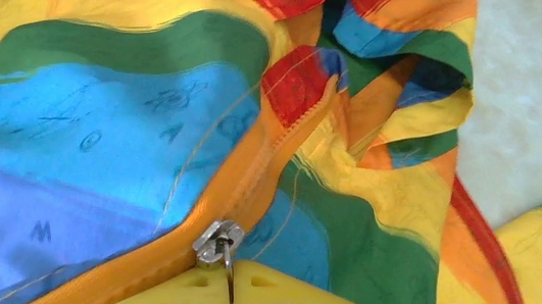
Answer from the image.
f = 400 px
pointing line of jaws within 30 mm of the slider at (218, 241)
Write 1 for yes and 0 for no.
1
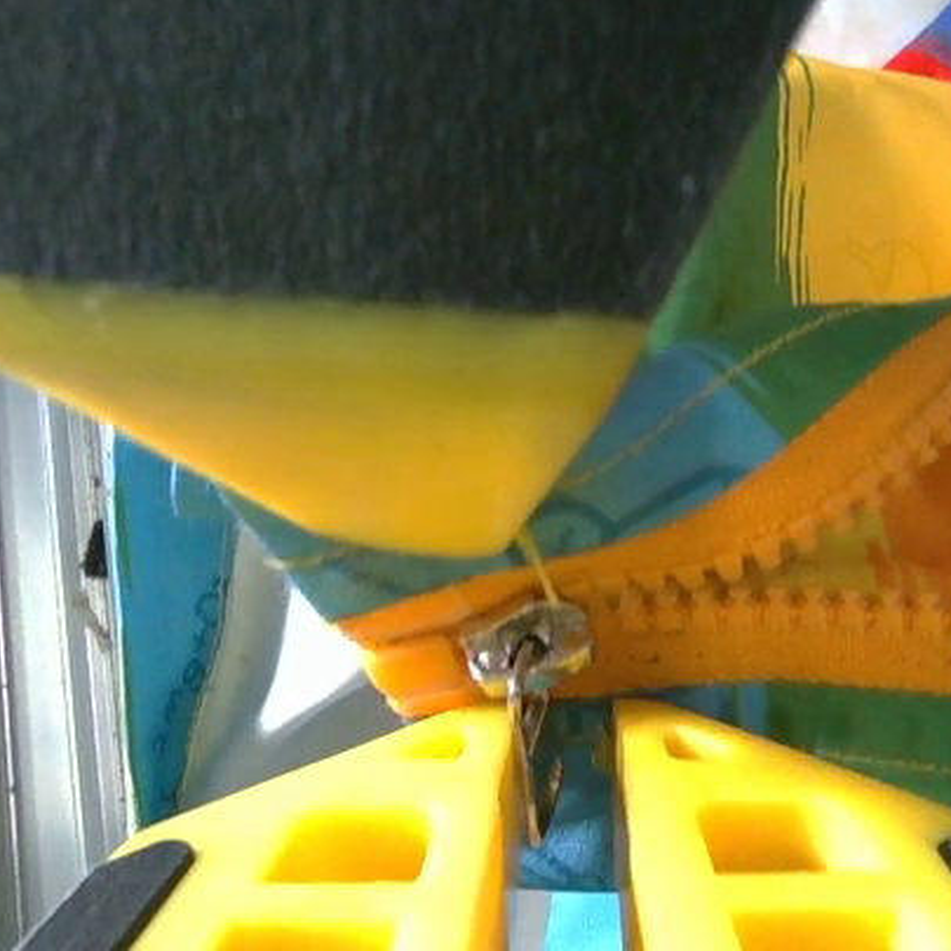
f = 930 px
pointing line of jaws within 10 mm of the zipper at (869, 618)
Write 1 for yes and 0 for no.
0
